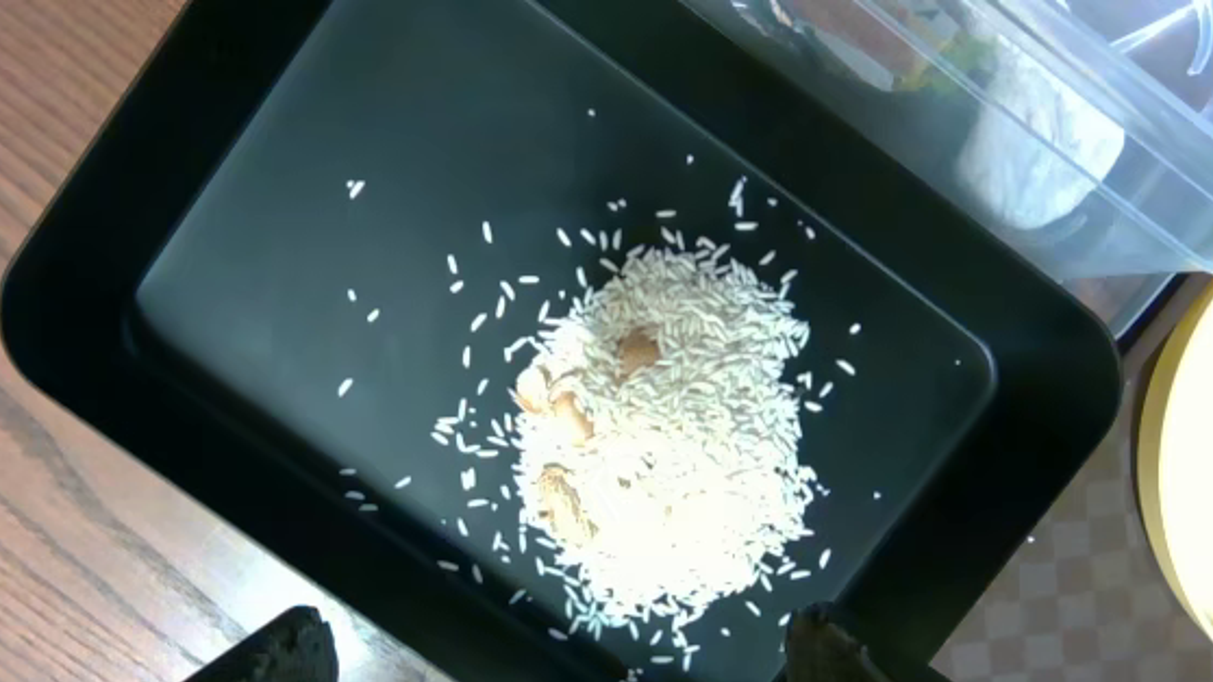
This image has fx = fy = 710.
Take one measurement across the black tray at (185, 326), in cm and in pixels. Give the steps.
True span ≈ 26.8 cm
Opposite edges: (157, 54), (959, 618)
Span in pixels = √((959 − 157)² + (618 − 54)²) = 980 px
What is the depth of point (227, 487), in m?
0.204
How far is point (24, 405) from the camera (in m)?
0.231
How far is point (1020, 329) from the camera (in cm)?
21.1
